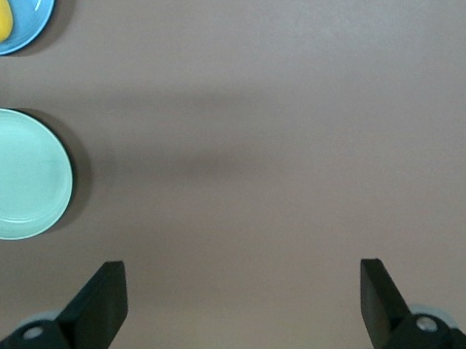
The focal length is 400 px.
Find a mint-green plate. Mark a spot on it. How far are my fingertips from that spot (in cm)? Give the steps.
Where the fingertips would meet: at (244, 264), depth ≈ 16.4 cm
Mint-green plate: at (5, 174), depth ≈ 59.0 cm
Ahead = object depth − fingertip depth = 59.0 − 16.4 = 42.6 cm
Right of the fingertips ≈ -38.4 cm
Down from the fingertips ≈ 2.2 cm
Straight-line distance = √(ahead² + right² + down²) = √(42.6² + (-38.4)² + 2.2²) = 57.4 cm
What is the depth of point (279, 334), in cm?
63.9
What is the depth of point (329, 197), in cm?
59.9
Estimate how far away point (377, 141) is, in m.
0.584
